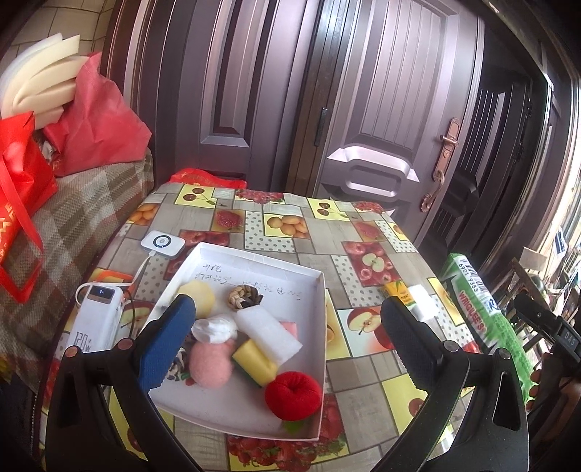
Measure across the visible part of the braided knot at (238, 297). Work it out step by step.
Physical size ≈ 5.4 cm
Endpoints: (227, 300), (258, 292)
Size in the image = √((258 − 227)² + (300 − 292)²) = 32 px
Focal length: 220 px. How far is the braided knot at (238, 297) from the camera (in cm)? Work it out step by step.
Depth = focal length × physical size ÷ size in the image = 220 × 5.4 ÷ 32 = 37.1 cm
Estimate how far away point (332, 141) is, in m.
0.880
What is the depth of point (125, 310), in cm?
29.7
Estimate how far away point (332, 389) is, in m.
0.273
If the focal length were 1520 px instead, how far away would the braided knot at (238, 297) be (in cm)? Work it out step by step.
Depth = focal length × physical size ÷ size in the image = 1520 × 5.4 ÷ 32 = 256.5 cm
